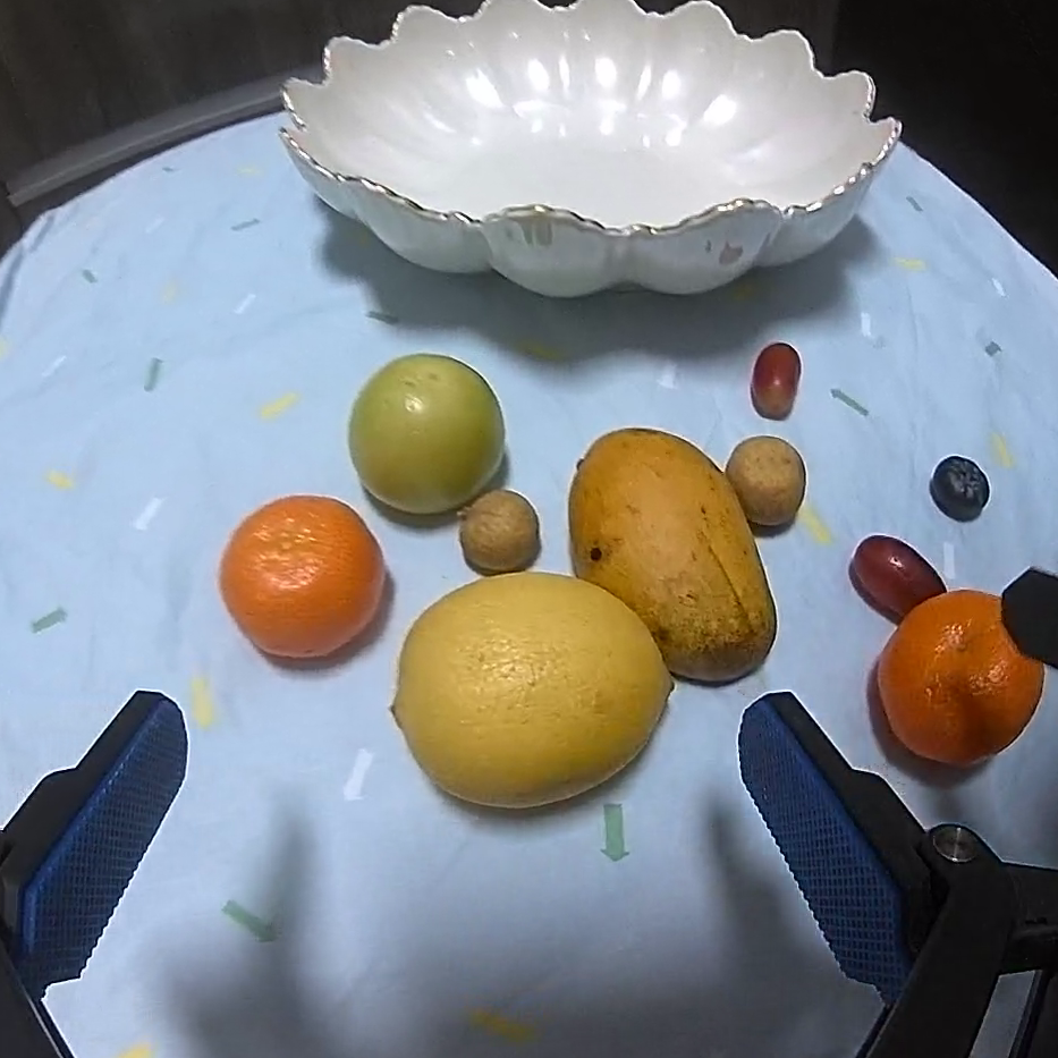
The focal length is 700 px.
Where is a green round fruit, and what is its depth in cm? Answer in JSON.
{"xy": [423, 420], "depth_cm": 19.2}
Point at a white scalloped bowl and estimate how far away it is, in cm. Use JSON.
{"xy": [599, 143], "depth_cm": 34.3}
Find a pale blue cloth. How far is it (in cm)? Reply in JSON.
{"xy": [473, 1008], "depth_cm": 13.2}
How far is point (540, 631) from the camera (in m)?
0.139
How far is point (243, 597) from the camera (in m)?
0.173
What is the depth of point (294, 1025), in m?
0.131
